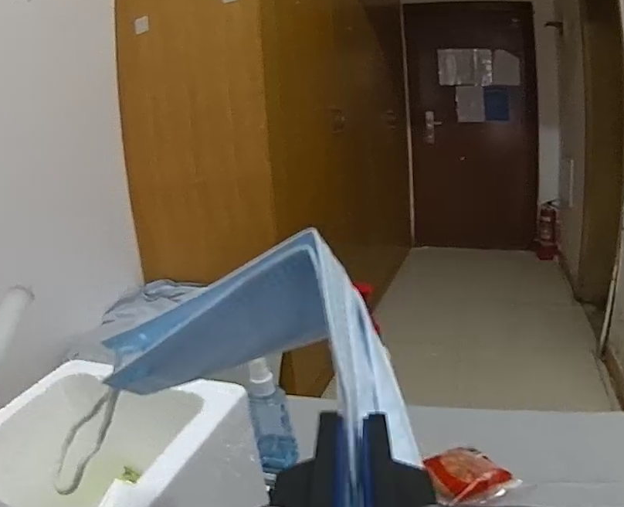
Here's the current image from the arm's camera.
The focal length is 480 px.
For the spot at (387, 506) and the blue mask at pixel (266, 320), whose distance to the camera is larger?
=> the blue mask at pixel (266, 320)
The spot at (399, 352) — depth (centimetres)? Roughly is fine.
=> 219 cm
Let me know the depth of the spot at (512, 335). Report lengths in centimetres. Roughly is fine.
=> 221 cm
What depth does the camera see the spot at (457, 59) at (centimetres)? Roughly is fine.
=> 337 cm
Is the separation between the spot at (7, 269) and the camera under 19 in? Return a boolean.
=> false
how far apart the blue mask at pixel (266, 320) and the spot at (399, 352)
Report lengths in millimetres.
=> 2128 mm
